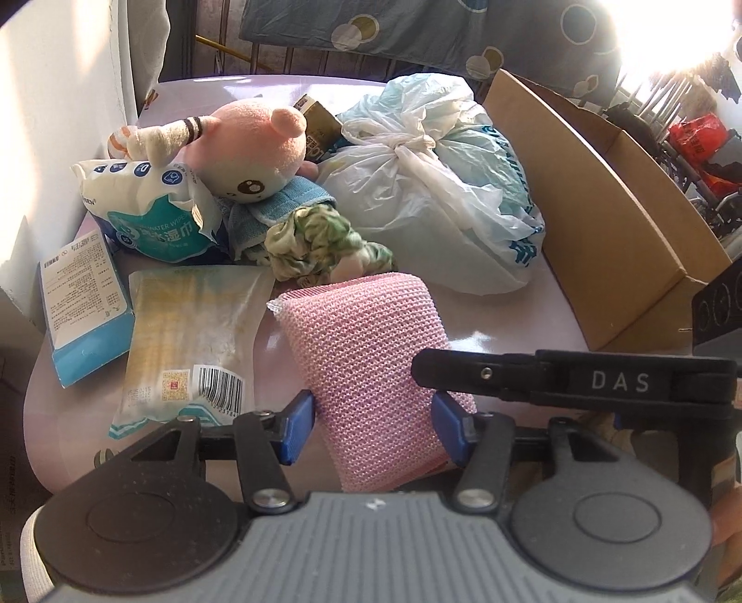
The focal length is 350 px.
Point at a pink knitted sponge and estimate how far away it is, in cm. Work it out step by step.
Pixel: (356, 333)
Opposite edges: (342, 283), (420, 475)
Apparent size = sqrt((420 - 342)^2 + (475 - 283)^2) = 207 px
Physical size: about 9.7 cm
Distance = focal length * physical size / apparent size = 350 * 9.7 / 207 = 16.4 cm
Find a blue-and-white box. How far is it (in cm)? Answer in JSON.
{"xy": [88, 311], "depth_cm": 18.0}
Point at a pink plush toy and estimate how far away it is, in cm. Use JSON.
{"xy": [246, 149], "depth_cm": 19.1}
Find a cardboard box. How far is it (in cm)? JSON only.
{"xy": [630, 250], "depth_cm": 21.6}
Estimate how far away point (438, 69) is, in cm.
121.7
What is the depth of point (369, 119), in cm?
27.7
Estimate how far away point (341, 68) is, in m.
1.219
